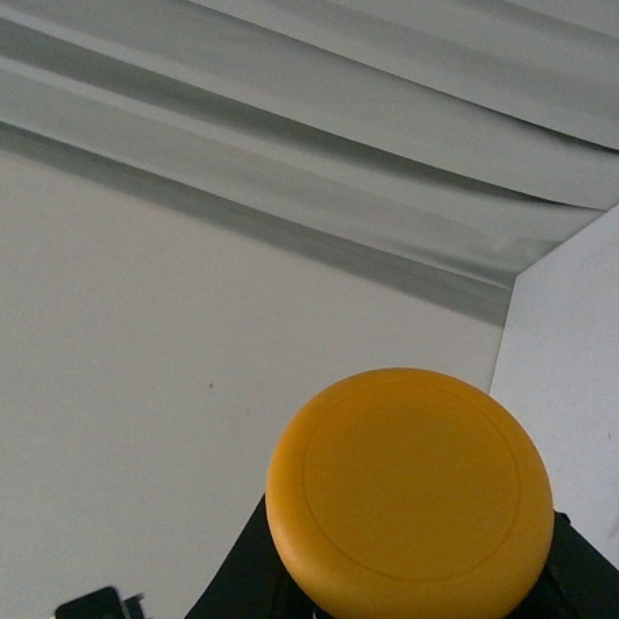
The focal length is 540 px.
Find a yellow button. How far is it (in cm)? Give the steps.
Pixel: (410, 509)
Opposite edges: (267, 505), (551, 505)
Apparent size = 551 - 267 = 284 px
Actual size ≈ 3.6 cm
Distance from the camera = focal length * actual size / apparent size = 540 * 3.6 / 284 = 6.8 cm
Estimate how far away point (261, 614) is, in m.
0.061
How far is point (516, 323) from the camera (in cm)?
83.8
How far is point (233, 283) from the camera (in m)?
0.861
